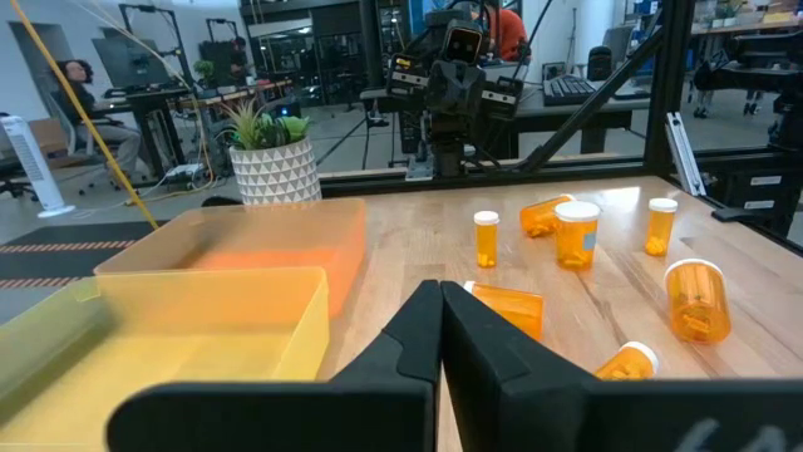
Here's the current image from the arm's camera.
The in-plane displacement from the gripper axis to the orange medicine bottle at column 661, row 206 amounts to 26.3 centimeters to the right and 6.8 centimeters down.
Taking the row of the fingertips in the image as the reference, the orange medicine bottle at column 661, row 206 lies above it.
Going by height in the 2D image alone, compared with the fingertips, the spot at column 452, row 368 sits lower.
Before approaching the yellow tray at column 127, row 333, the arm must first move 29.0 centimeters to the left and 18.0 centimeters down.
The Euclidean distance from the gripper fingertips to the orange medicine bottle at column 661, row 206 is 41.8 centimeters.
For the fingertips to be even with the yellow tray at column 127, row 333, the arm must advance 24.7 centimeters.
